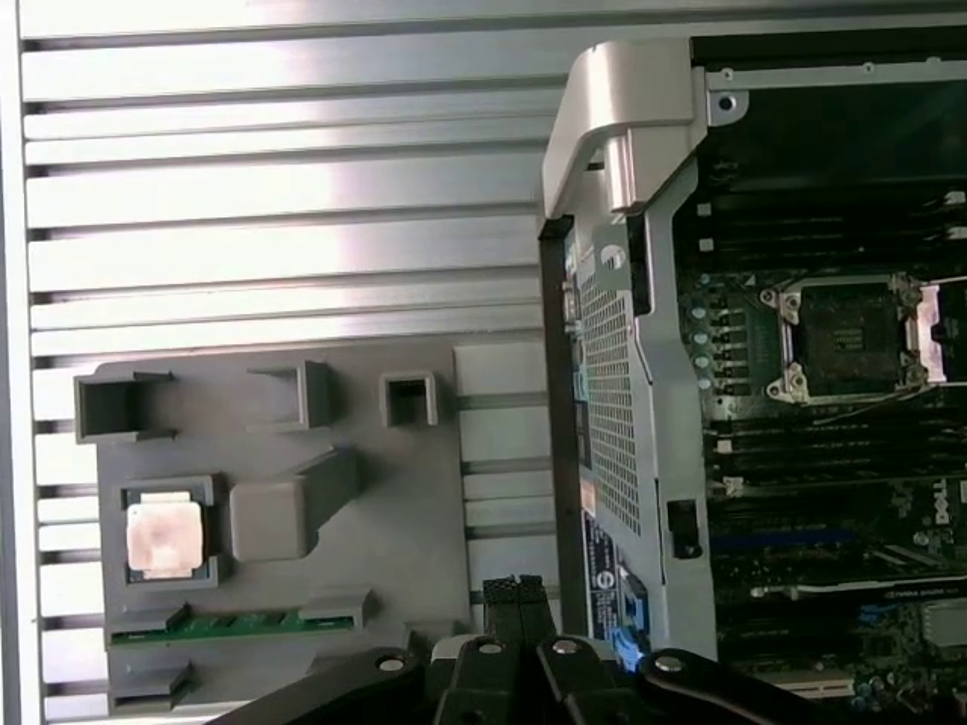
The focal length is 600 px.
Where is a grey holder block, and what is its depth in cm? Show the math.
Pixel: (280, 514)
Opposite edges: (282, 474), (311, 550)
Size in pixels = sqrt((311 - 282)**2 + (550 - 474)**2) = 81 px
Real size ~ 3.1 cm
Depth = focal length * real size / size in pixels = 600 * 3.1 / 81 = 23.0 cm
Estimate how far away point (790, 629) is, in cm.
34.6
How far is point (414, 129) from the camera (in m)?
0.374
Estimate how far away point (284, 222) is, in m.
0.371
